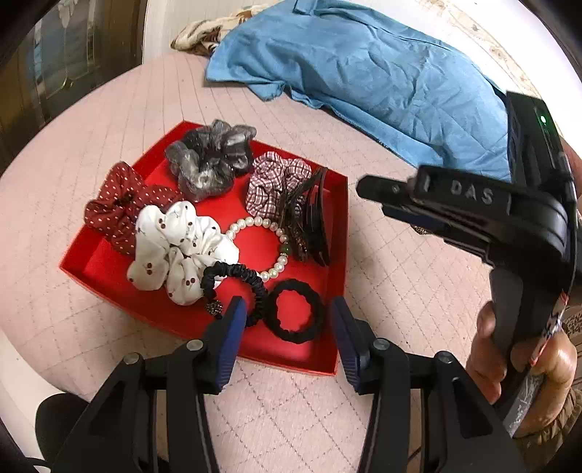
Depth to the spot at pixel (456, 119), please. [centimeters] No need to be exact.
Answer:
Maybe 38 centimeters.
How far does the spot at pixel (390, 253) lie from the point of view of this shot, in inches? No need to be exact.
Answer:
11 inches or so.
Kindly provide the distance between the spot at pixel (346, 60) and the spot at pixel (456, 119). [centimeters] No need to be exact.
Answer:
My estimate is 31 centimeters.
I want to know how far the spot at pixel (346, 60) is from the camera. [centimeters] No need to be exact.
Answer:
It's about 38 centimeters away.
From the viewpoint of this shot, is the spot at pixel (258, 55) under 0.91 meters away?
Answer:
Yes
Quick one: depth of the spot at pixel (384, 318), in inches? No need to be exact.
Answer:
The camera is 9 inches from the spot at pixel (384, 318).
